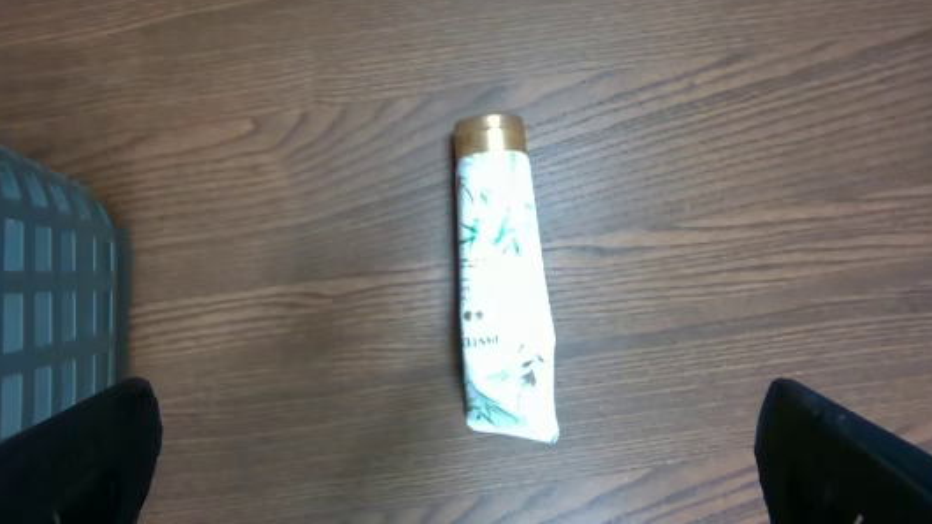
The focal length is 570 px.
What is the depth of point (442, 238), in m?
0.403
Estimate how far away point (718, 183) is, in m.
0.413
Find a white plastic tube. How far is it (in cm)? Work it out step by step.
Position in the image: (505, 303)
Endpoints: (491, 115), (516, 436)
Apparent span = √((516 − 491)² + (436 − 115)²) = 322 px
Actual span ≈ 20.3 cm
Distance = focal length × actual span ÷ apparent span = 570 × 20.3 ÷ 322 = 35.9 cm
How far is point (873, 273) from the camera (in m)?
0.407
